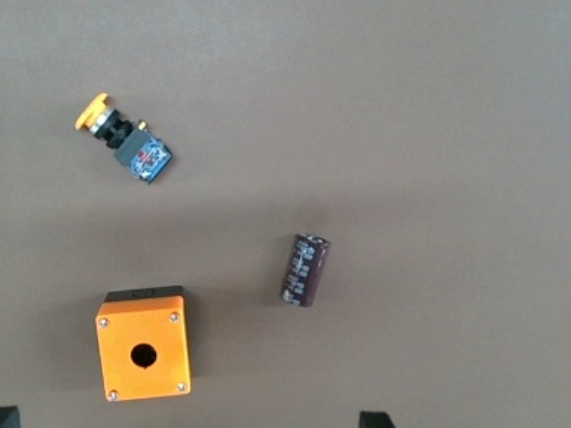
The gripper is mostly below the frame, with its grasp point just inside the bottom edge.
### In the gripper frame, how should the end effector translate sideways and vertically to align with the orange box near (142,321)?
Shift 6.1 cm left and 6.3 cm down.

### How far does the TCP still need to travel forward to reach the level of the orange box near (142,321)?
Estimated 30.5 cm.

